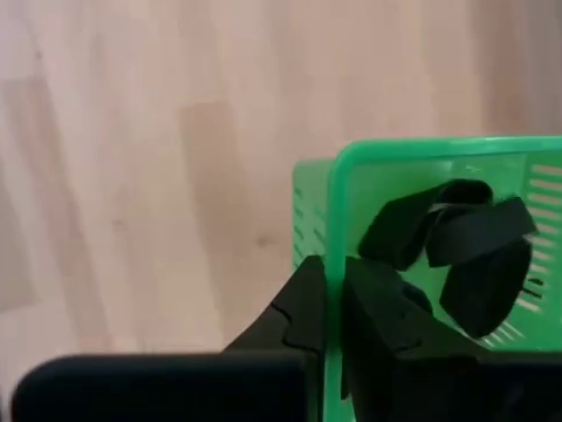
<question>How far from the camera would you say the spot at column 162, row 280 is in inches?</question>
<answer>Roughly 12.8 inches.</answer>
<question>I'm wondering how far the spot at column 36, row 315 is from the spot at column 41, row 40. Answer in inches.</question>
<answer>Roughly 8.6 inches.</answer>
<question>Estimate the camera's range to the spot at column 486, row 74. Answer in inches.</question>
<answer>Roughly 13.7 inches.</answer>
